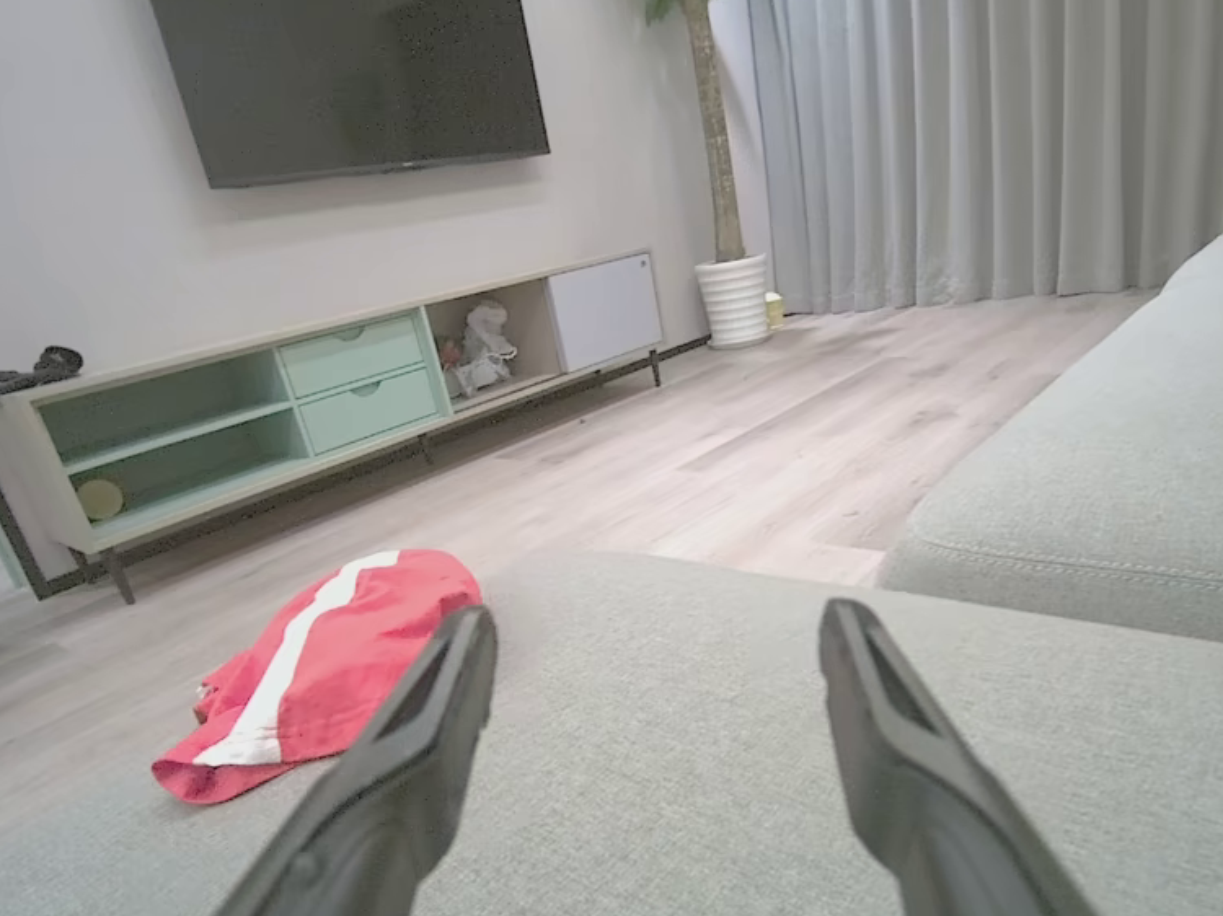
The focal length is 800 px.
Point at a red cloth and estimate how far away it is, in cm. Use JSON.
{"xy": [287, 701], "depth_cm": 40.0}
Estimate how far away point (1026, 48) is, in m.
3.086
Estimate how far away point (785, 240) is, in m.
4.033
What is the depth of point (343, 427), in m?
2.134
